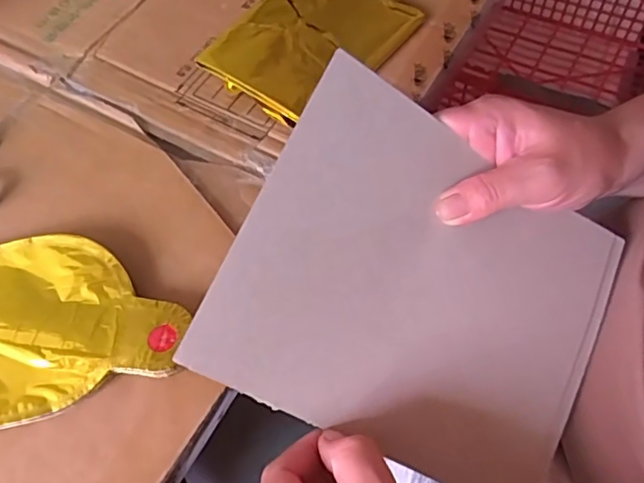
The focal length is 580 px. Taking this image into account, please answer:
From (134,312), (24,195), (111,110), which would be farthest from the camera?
(111,110)

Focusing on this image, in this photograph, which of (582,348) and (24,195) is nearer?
(582,348)

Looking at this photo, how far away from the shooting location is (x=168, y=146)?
0.401 m

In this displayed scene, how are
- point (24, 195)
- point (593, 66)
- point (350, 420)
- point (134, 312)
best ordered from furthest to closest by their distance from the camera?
1. point (593, 66)
2. point (24, 195)
3. point (134, 312)
4. point (350, 420)

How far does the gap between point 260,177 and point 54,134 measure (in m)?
0.153

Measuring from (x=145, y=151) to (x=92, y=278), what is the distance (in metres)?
0.104

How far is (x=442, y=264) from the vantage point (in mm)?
313

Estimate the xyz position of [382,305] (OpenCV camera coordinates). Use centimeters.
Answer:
(3.1, 3.2, 29.5)

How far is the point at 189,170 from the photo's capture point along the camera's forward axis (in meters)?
0.387

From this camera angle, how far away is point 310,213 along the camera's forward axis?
11.00 inches

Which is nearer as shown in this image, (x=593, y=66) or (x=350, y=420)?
(x=350, y=420)

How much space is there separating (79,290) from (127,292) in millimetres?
29

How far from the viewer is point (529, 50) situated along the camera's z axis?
1.041m

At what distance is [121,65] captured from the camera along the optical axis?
1.440 ft

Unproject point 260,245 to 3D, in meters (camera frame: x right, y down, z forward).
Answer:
(-0.029, 0.002, 0.268)

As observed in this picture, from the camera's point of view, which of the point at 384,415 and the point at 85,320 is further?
the point at 85,320

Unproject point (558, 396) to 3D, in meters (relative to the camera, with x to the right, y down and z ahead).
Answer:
(0.126, 0.083, 0.317)

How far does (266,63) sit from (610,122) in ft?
0.752

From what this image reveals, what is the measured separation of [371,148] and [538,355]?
144 millimetres

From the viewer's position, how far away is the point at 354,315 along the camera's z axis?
0.288 meters

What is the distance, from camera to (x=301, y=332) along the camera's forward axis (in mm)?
277

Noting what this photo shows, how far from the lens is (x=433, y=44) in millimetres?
452

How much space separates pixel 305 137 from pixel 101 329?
0.512ft
